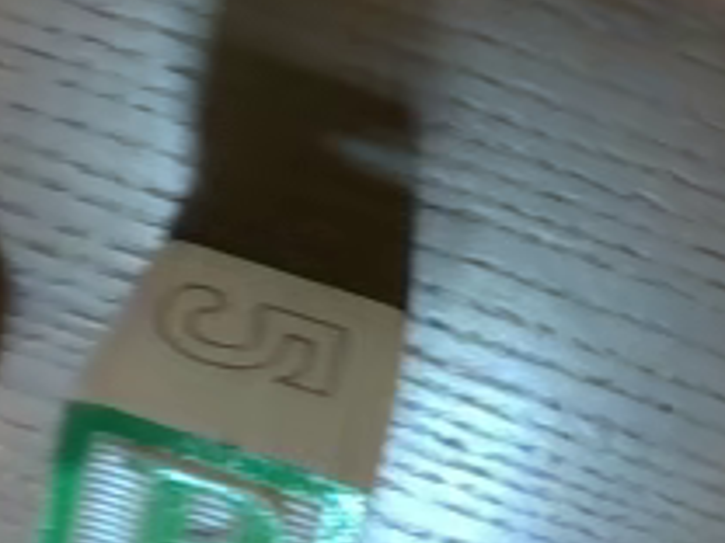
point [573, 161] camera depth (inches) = 4.6
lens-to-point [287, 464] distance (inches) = 4.1
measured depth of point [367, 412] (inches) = 4.5
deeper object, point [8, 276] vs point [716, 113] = point [8, 276]
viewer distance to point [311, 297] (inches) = 5.0
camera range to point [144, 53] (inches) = 4.7
